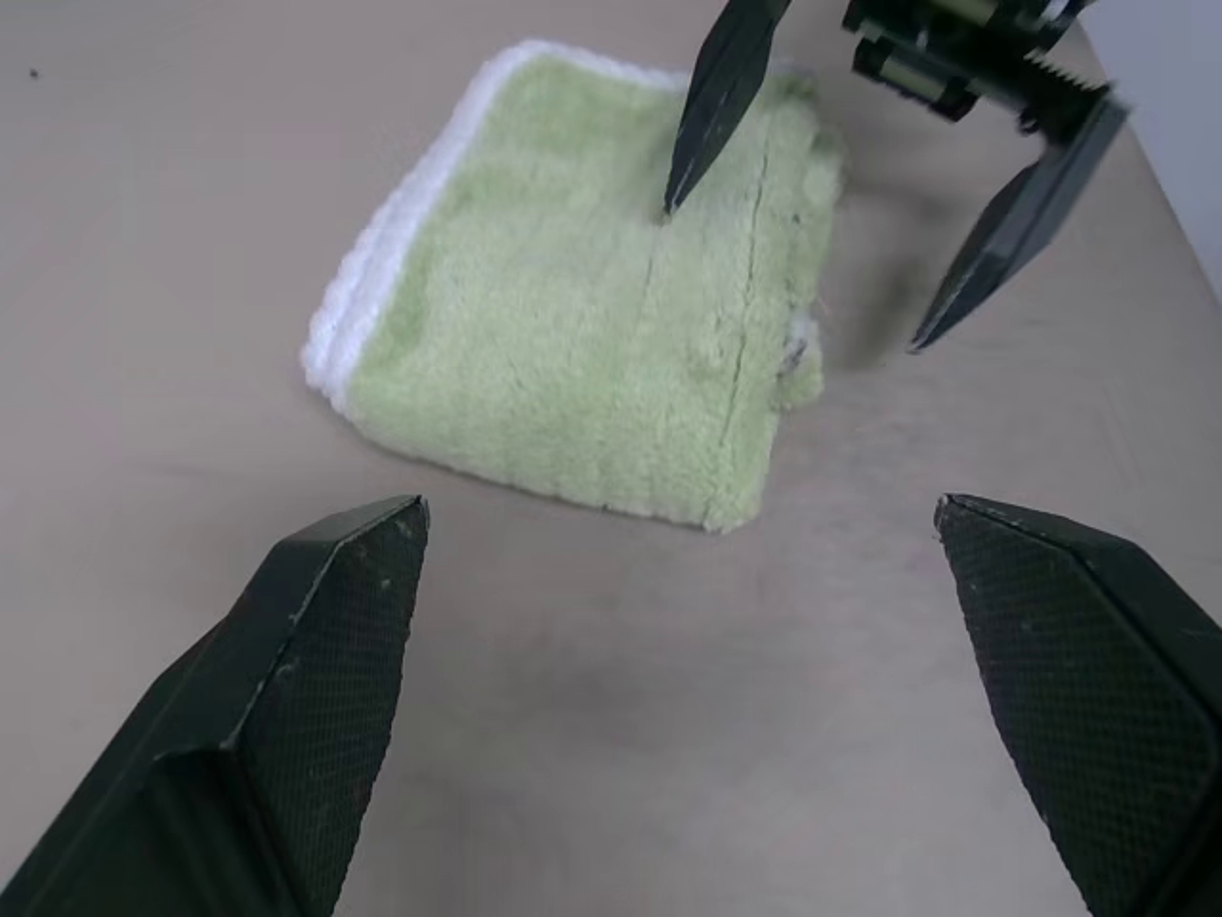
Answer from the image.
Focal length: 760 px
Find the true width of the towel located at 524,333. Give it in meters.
0.122 meters
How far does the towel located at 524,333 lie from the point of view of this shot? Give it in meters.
0.184 meters
